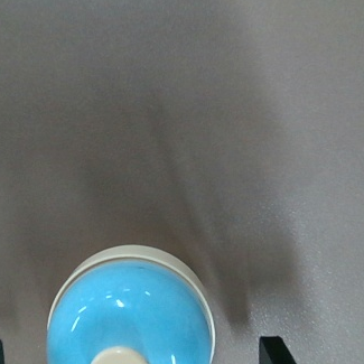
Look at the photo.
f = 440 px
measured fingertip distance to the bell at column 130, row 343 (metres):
0.032
